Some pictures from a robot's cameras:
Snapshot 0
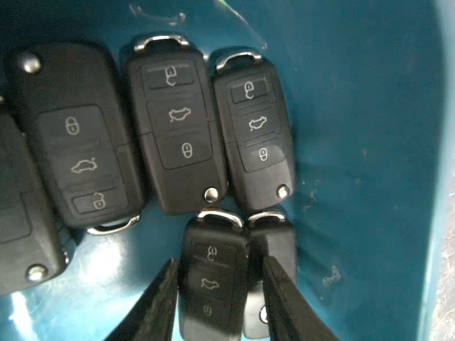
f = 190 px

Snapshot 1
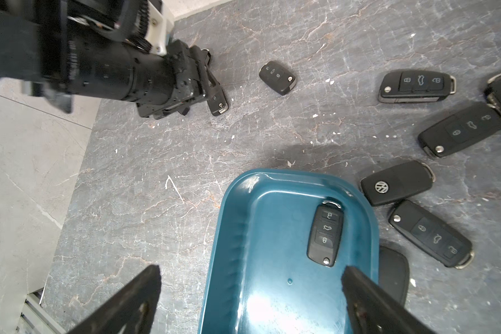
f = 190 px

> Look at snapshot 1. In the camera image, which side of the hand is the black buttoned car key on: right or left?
right
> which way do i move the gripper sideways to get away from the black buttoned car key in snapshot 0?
right
